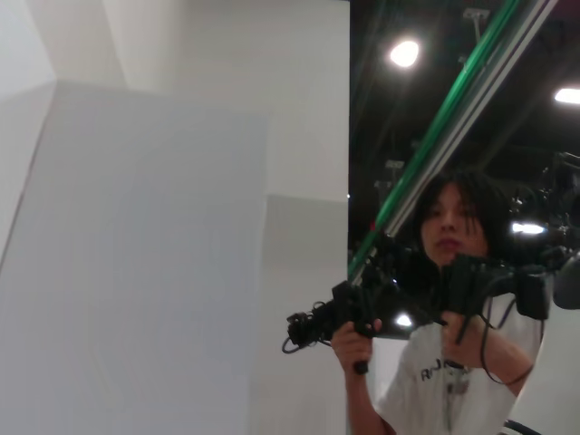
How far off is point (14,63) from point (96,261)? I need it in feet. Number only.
1.0

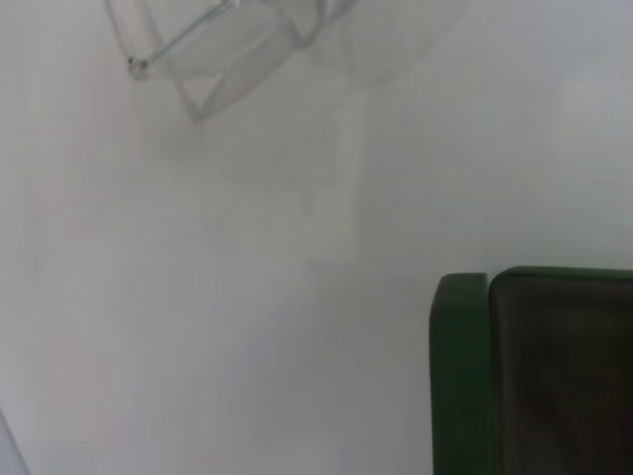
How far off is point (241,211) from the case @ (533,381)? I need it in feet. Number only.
0.5

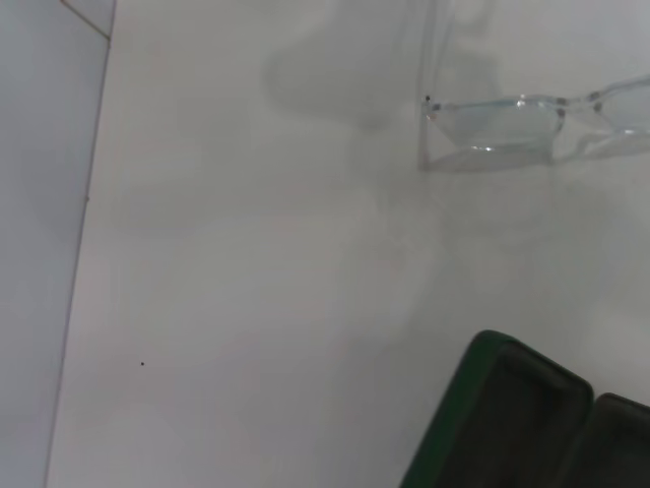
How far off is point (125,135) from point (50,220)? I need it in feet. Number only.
0.3

